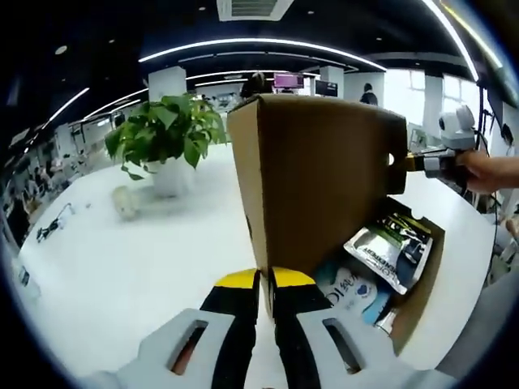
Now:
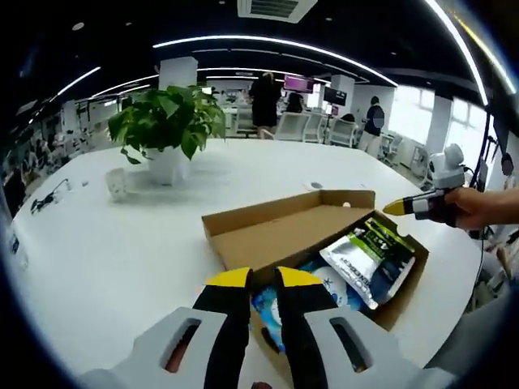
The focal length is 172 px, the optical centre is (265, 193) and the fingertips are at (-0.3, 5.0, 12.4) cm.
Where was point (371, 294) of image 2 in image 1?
[399, 280]
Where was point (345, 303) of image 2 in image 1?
[375, 293]
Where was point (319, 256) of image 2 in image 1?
[343, 250]
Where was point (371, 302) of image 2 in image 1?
[400, 288]
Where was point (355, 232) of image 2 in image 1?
[373, 222]
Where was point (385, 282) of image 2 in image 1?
[409, 266]
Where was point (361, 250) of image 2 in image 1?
[381, 238]
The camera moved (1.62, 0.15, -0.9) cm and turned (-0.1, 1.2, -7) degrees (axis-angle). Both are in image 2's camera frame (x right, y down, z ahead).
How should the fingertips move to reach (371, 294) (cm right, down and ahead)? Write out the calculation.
Match in image 1: (399, 280)
Lens distortion: too large to triangulate
Depth ≈ 16.3 cm
Right of the camera ≈ 13.8 cm
Down from the camera ≈ 13.2 cm
From the fingertips = (right, down, depth) − fingertips = (13.8, 13.2, 16.3) − (-0.3, 5.0, 12.4) = (14.1, 8.2, 3.9) cm
Is that point where the fingertips would close? no
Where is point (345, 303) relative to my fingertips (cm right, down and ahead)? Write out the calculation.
Match in image 1: (375, 293)
Lens distortion: too large to triangulate
Depth ≈ 17.5 cm
Right of the camera ≈ 10.5 cm
Down from the camera ≈ 14.6 cm
From the fingertips = (right, down, depth) − fingertips = (10.5, 14.6, 17.5) − (-0.3, 5.0, 12.4) = (10.8, 9.6, 5.1) cm
Is that point where the fingertips would close? no
